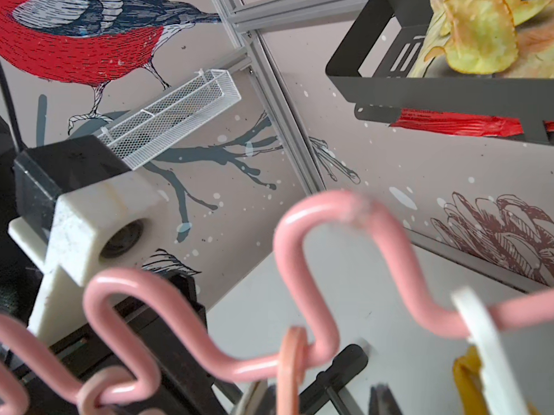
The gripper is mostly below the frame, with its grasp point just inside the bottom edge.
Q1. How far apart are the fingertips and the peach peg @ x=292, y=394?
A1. Around 1.5 centimeters, I'd say.

